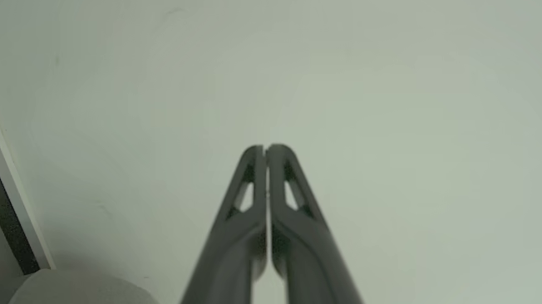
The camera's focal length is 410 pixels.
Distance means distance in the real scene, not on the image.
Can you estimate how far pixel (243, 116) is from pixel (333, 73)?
About 151 millimeters.

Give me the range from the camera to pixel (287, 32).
549 millimeters from the camera.

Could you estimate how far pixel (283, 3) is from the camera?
The depth is 525 millimeters.

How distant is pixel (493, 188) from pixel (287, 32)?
Best guess: 448 millimeters.

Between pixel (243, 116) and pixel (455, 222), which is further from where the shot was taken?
It's pixel (455, 222).

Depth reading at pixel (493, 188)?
It's 703 millimeters away.

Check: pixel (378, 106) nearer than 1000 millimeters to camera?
yep

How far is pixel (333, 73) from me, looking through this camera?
Somewhere near 585 millimeters.

